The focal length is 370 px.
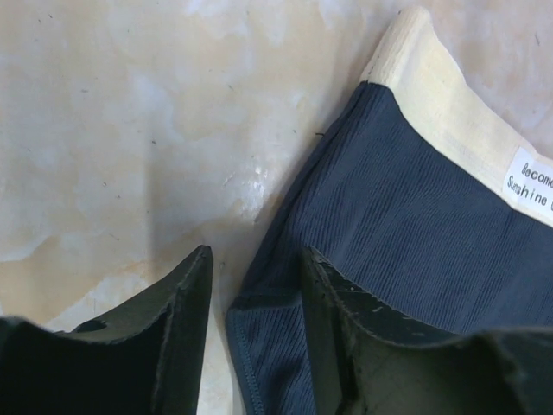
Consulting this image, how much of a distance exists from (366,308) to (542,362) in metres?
0.055

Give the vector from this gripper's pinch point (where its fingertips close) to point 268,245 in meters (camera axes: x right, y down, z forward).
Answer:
(0.005, -0.003, 0.011)

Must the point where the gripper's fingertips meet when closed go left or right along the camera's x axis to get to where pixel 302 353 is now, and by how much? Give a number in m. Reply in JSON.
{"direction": "right", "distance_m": 0.021}

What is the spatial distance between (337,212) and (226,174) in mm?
53

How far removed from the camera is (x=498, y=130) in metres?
0.207

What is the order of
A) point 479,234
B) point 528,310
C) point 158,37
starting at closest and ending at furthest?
1. point 158,37
2. point 479,234
3. point 528,310

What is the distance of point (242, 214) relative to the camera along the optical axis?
0.157m

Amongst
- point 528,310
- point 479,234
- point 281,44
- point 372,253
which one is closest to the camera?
point 281,44

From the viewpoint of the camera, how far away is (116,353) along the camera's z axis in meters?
0.044

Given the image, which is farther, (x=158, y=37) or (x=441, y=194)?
(x=441, y=194)

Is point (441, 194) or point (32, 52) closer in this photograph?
point (32, 52)

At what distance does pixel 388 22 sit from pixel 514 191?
0.121 m

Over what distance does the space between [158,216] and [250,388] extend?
8.7 cm

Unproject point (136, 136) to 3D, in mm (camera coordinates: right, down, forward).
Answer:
(-52, -26, 135)

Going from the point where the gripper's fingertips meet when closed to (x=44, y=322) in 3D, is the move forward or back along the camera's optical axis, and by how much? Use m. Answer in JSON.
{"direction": "back", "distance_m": 0.019}

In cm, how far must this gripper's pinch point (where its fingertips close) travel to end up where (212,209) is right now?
2.5

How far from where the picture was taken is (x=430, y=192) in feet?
0.633

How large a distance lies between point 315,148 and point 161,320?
11.2cm

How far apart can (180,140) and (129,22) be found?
0.045 metres

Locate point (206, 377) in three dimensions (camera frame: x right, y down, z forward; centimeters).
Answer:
(-3.0, 7.4, 16.1)

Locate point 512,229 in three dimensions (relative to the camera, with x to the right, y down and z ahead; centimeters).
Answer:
(13.7, 1.3, 22.3)

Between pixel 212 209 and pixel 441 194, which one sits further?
pixel 441 194

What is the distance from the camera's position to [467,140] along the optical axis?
0.197 m

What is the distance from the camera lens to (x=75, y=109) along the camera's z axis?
0.412ft

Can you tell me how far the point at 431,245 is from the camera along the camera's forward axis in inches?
7.94

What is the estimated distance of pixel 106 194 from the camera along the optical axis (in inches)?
5.26

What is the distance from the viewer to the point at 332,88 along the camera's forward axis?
6.59 inches
